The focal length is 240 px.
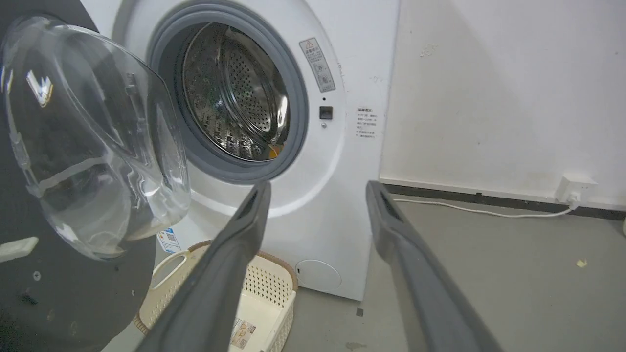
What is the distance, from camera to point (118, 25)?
42.4cm

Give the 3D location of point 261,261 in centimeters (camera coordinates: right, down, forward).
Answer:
(-12.1, 20.9, 57.1)

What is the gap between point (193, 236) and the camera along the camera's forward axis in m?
0.654

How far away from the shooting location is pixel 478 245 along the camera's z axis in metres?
0.764

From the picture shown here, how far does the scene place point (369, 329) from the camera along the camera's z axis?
0.559 metres

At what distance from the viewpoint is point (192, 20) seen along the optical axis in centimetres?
39.3

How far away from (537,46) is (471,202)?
555 mm

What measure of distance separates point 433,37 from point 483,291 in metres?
0.758

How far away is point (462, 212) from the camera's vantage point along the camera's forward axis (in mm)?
907

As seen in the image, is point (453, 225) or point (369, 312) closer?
point (369, 312)

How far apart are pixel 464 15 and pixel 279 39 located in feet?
2.140

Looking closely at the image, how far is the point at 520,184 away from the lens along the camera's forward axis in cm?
86.3

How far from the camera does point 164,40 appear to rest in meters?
0.421

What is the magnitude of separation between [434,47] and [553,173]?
2.050 ft

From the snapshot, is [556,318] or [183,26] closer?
[183,26]

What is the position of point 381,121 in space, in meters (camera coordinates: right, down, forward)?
(0.105, -0.080, 0.364)

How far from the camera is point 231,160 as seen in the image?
574 millimetres

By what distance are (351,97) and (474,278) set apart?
64.6 centimetres

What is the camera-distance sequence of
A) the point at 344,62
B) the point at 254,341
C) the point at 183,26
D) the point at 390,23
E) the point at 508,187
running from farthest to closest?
the point at 508,187 → the point at 254,341 → the point at 183,26 → the point at 344,62 → the point at 390,23

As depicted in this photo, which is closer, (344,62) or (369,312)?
(344,62)

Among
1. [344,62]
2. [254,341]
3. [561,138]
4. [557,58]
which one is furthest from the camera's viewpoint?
[561,138]

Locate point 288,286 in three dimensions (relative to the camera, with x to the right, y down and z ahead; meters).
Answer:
(-0.056, 0.258, 0.547)

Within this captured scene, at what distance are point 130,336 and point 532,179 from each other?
52.07 inches
